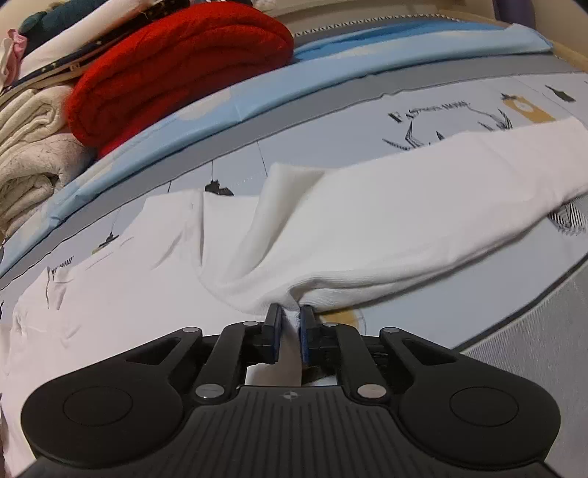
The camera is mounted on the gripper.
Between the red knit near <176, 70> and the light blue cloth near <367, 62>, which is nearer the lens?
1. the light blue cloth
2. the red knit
1. the light blue cloth

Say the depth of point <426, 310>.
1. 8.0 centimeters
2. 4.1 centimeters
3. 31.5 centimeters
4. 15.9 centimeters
4. 15.9 centimeters

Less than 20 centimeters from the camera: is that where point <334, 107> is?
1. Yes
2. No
2. No

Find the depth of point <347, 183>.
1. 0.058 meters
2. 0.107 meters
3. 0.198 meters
3. 0.198 meters

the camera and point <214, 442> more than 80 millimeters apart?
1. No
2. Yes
1. No

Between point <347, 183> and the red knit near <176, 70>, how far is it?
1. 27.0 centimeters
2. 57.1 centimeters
2. 57.1 centimeters

